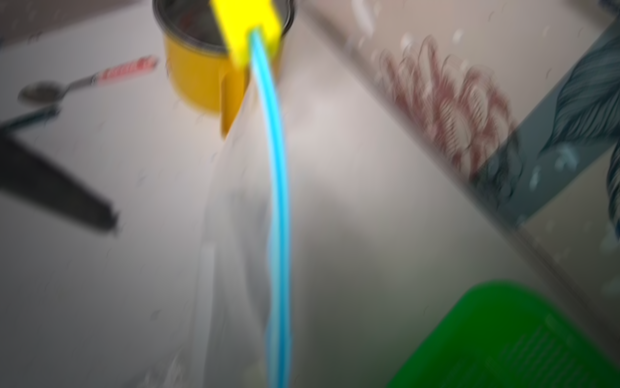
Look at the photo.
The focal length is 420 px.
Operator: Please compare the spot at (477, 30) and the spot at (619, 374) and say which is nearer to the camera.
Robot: The spot at (619, 374)
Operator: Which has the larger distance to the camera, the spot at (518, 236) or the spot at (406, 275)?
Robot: The spot at (518, 236)
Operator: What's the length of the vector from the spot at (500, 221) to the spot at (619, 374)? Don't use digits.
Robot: Two hundred thirty-one millimetres
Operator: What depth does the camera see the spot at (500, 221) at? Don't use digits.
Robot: Six hundred ten millimetres
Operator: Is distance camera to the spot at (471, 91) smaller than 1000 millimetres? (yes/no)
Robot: Yes
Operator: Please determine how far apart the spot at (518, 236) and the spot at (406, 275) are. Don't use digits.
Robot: One hundred eighty-nine millimetres
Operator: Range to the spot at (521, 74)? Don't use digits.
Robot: Five hundred twenty-six millimetres
